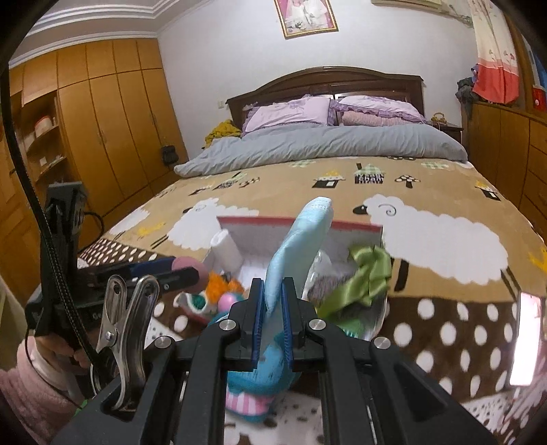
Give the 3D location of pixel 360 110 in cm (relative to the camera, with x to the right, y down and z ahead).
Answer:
(61.7, -85.5, 123.8)

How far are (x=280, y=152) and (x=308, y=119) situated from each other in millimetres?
593

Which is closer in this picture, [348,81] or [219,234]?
[219,234]

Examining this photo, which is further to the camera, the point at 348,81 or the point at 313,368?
the point at 348,81

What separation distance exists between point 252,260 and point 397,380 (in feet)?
1.151

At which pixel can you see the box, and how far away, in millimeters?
(356, 227), 264 millimeters

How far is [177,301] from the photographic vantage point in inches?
11.33

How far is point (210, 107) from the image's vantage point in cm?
222.9

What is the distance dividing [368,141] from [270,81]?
1624 mm

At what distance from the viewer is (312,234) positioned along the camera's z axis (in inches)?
5.23

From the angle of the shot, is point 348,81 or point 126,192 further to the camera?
point 126,192

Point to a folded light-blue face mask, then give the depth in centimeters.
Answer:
[301, 246], 12.7 centimeters

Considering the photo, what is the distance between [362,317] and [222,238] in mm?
237

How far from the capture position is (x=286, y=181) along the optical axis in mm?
744

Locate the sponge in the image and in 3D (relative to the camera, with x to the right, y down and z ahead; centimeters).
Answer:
(188,264), at (-8.8, 3.5, 20.3)

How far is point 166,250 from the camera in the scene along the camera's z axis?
1.667 ft

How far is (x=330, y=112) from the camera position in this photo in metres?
1.368

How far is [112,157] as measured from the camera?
5.474ft

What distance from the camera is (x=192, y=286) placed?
0.641ft

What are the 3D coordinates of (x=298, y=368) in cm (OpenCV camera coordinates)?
(0.9, 5.1, 6.6)
